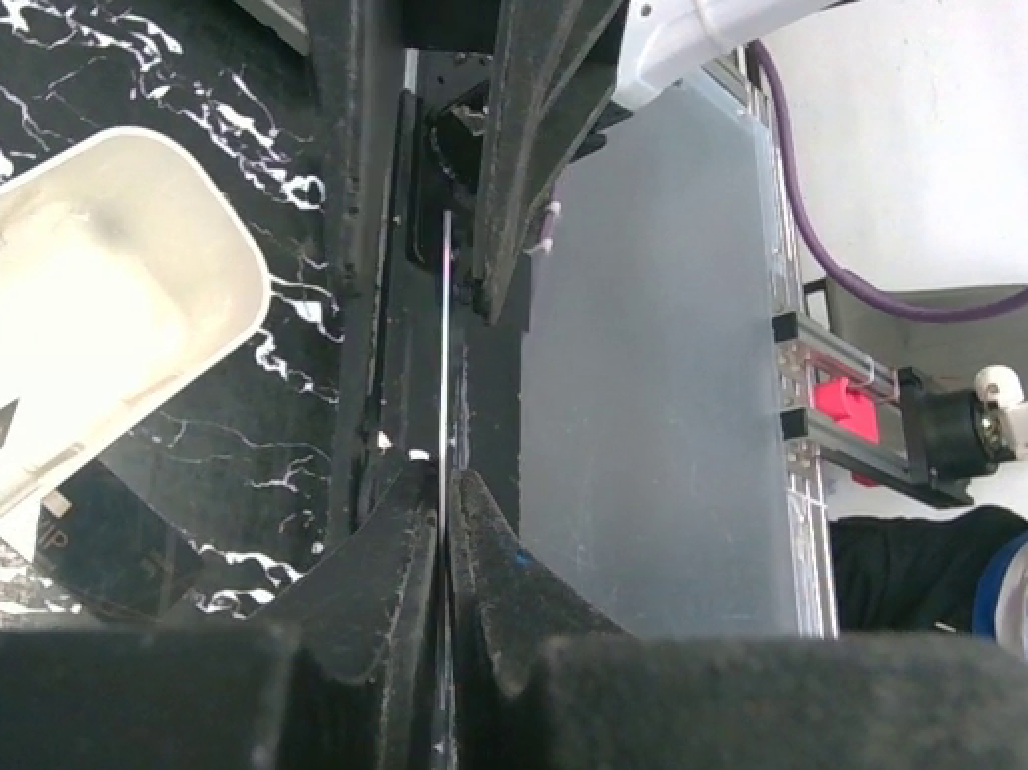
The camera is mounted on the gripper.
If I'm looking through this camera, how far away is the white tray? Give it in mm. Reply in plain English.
The white tray appears at a camera distance of 412 millimetres.
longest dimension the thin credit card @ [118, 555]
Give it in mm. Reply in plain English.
Along its longest axis, the thin credit card @ [118, 555] measures 77 millimetres.
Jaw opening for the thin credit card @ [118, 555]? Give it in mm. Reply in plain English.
The real-world width of the thin credit card @ [118, 555] is close to 50 millimetres.
